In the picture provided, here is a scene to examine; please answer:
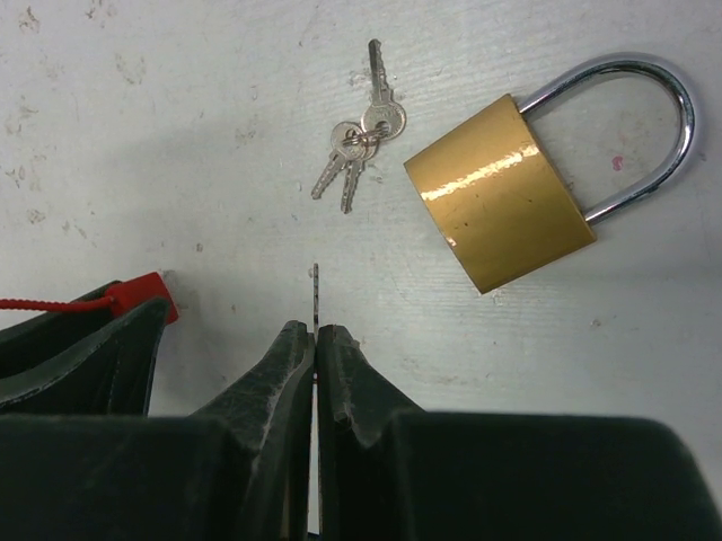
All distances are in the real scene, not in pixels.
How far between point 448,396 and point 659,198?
0.128 m

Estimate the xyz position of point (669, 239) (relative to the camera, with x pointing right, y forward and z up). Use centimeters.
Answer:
(11.8, 19.5, 1.2)

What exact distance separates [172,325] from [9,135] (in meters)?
0.188

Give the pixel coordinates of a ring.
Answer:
(358, 140)

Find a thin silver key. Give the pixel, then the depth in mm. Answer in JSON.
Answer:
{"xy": [316, 298], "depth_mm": 267}

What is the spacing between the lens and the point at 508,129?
192 millimetres

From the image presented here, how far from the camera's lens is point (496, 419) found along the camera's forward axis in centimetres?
3.5

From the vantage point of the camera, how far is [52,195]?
33.3cm

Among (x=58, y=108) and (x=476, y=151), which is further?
(x=58, y=108)

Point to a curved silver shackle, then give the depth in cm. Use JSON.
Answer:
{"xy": [686, 117], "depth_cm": 17.8}

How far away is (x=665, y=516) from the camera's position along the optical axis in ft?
0.103

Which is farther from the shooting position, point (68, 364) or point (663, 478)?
point (68, 364)

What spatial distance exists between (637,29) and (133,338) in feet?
0.867

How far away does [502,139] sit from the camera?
19.3 centimetres

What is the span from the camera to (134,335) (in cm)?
25.5

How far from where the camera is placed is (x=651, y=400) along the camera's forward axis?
8.43 inches

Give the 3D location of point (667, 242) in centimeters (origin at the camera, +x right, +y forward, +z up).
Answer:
(11.7, 19.6, 1.1)

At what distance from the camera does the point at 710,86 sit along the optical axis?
178 millimetres

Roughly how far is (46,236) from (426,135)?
0.295m
